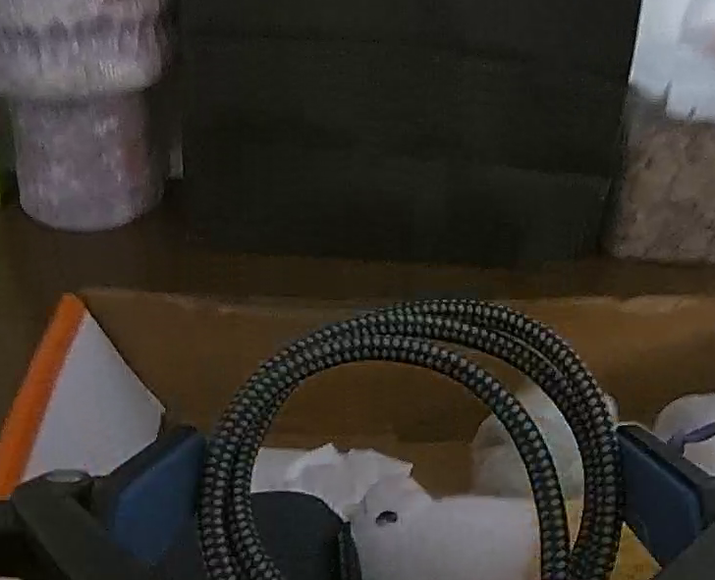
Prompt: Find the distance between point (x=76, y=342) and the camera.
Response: About 266 mm.

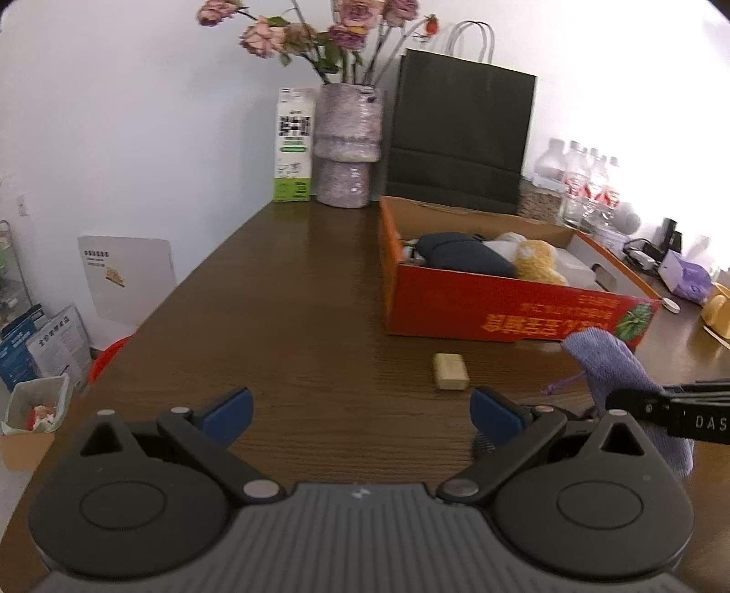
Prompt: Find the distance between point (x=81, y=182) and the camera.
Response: About 751 mm.

